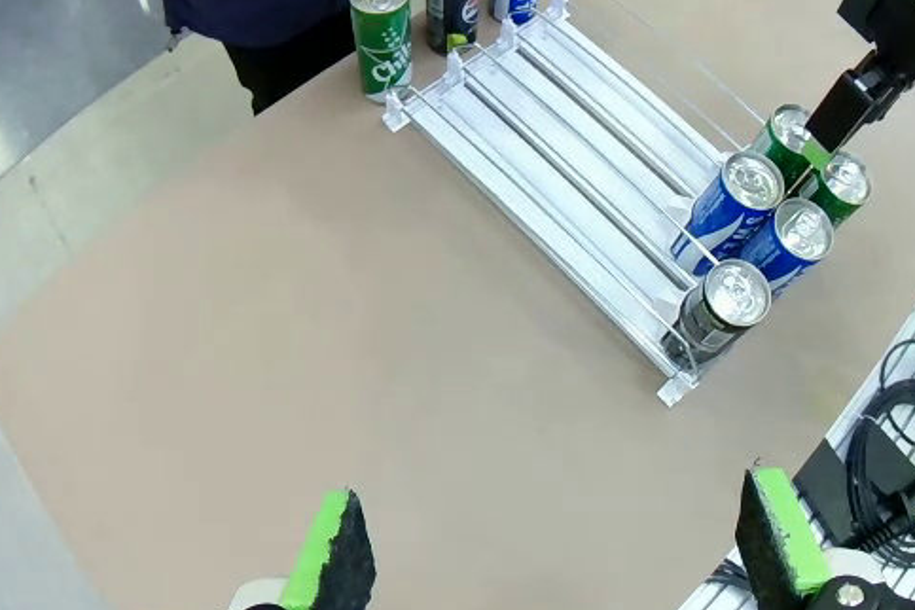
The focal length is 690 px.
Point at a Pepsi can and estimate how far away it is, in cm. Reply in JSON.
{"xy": [743, 194], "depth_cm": 49.1}
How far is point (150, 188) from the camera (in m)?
1.572
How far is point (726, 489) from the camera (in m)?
0.557
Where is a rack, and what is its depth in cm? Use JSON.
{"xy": [580, 120], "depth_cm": 66.2}
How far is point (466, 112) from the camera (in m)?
0.652
